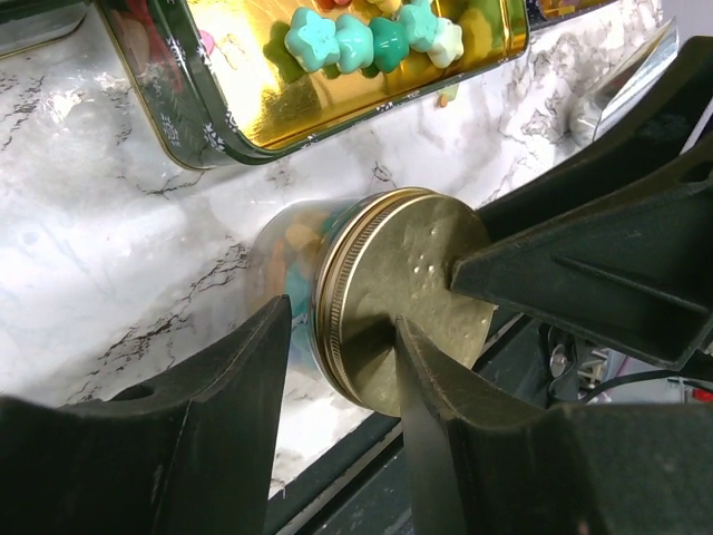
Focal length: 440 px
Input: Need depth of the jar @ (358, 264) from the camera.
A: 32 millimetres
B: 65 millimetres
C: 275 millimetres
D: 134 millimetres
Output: D: 134 millimetres
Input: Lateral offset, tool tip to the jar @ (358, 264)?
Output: Right by 6 millimetres.
